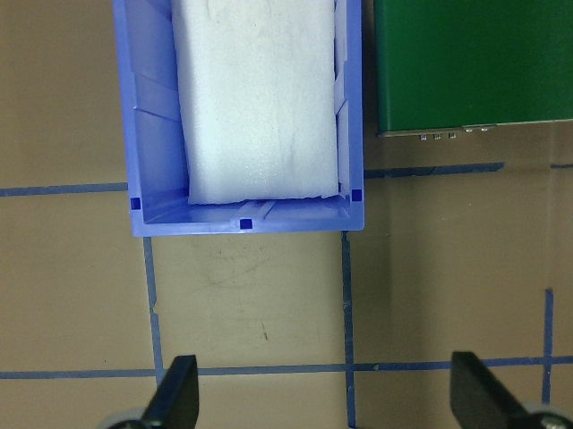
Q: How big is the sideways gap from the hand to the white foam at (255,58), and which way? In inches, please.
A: 2.0 in left, approximately.
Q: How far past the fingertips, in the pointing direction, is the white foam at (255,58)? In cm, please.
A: 30.1 cm or so.
